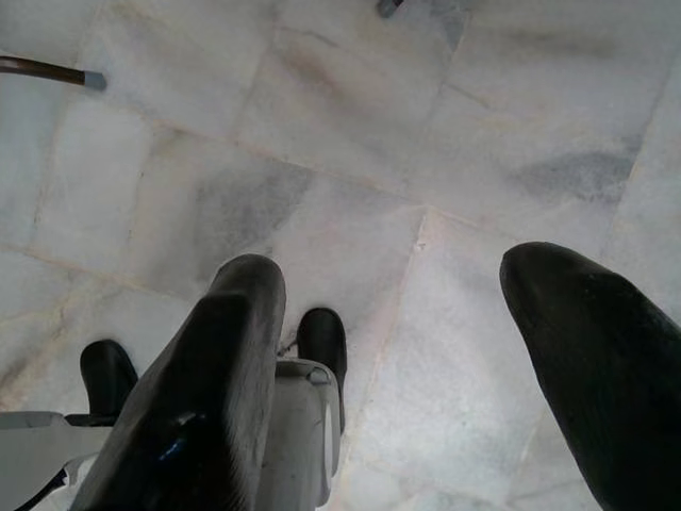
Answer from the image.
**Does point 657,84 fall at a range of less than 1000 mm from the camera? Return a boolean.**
true

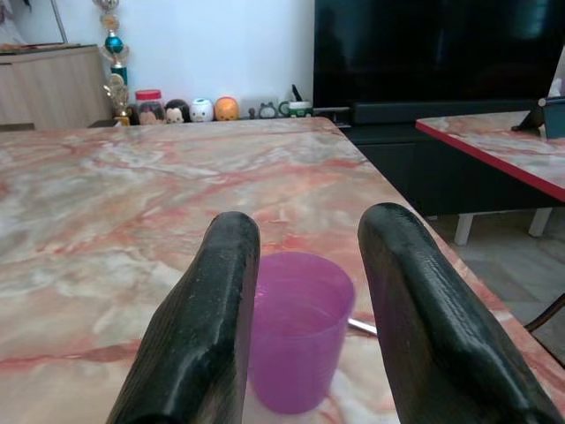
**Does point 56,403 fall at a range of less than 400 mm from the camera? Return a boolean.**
true

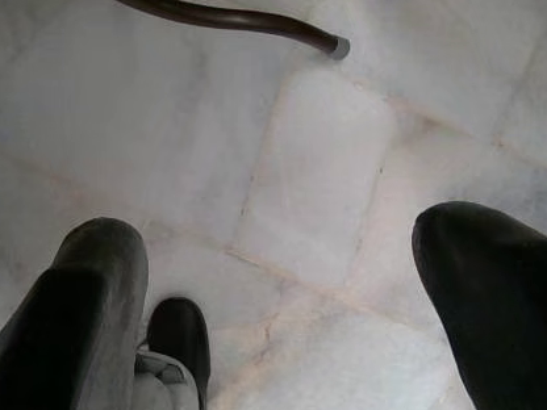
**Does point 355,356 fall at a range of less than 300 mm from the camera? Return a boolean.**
false

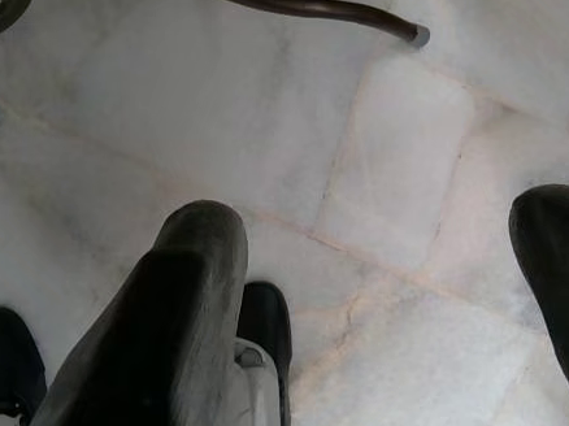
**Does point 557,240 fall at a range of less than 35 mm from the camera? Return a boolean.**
false

